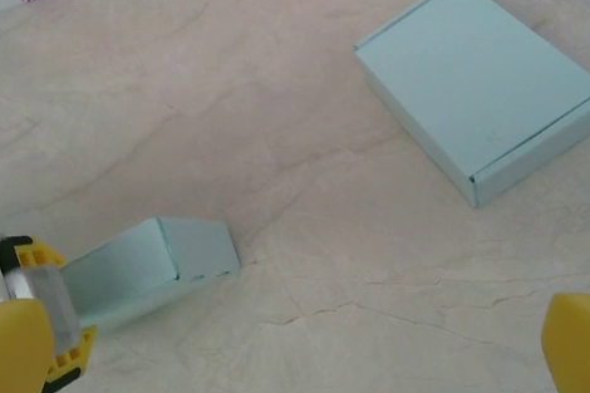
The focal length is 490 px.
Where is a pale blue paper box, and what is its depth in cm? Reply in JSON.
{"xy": [483, 93], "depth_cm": 33.1}
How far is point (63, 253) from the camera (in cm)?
46.4
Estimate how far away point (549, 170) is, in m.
0.33
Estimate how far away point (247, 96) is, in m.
0.47
